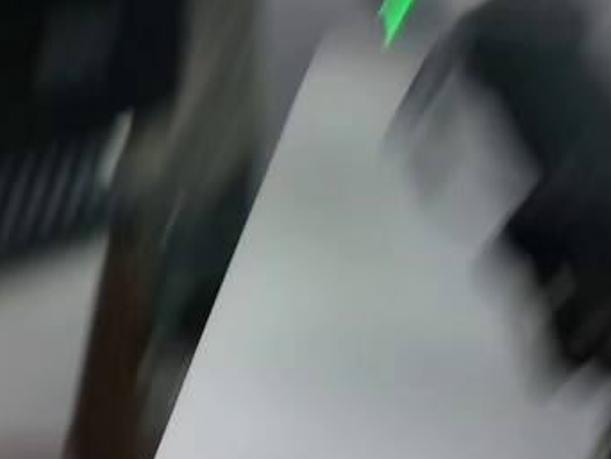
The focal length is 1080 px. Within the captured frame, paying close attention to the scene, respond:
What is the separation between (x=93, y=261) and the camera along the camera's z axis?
76.7cm

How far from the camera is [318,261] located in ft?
1.707

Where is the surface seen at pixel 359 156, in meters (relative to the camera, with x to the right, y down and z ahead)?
(0.029, -0.039, 0.573)

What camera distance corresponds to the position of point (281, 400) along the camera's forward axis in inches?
18.16

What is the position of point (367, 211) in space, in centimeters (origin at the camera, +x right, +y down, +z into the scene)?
(3.1, -0.9, 54.5)

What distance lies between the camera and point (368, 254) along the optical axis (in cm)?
52.5

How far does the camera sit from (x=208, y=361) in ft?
1.558

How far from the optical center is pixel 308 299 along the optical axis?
19.82 inches

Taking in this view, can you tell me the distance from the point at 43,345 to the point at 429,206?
1.042ft

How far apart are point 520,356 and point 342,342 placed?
80 mm

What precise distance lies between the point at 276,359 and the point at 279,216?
91 millimetres

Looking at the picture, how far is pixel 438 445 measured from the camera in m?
0.448

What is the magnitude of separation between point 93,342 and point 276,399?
0.320m

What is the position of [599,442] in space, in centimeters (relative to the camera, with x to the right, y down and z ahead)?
(12.2, 8.9, 45.0)

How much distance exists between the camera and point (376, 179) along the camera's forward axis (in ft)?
1.843

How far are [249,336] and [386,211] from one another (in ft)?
0.347

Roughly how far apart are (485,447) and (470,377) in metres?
0.036

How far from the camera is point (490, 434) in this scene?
1.485 feet
